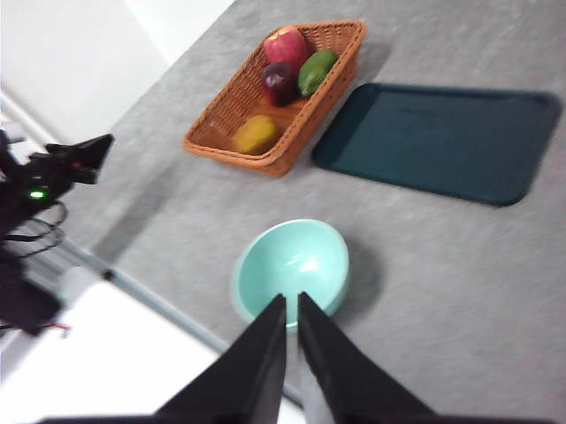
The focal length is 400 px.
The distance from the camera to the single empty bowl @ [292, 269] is 44.7 centimetres.
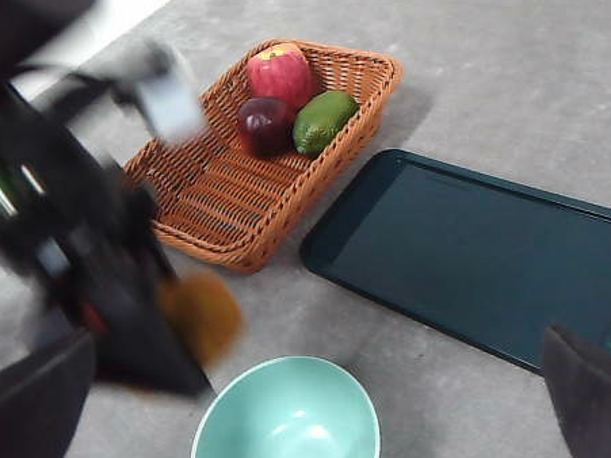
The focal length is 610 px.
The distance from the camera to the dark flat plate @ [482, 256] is 50.5 centimetres.
